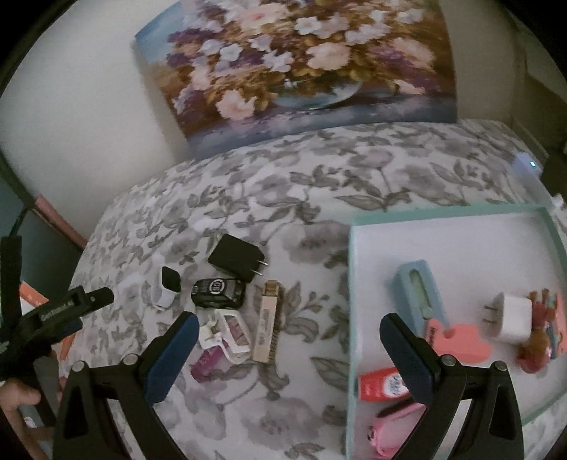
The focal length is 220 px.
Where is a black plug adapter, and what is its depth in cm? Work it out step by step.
Pixel: (236, 261)
Opposite edges: (230, 274), (247, 242)
Apparent size = sqrt((247 - 230)^2 + (274 - 242)^2) = 36 px
Real size ≈ 4.0 cm
Distance from the camera = focal length * real size / apparent size = 220 * 4.0 / 36 = 24.4 cm
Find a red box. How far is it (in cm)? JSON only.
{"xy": [379, 383], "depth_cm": 13.0}
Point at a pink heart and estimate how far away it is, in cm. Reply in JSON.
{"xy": [460, 339], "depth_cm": 12.0}
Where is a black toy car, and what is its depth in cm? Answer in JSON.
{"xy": [218, 291], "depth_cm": 21.4}
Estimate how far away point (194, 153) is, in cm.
45.0
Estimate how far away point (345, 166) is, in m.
0.292
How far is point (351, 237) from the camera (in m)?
0.195
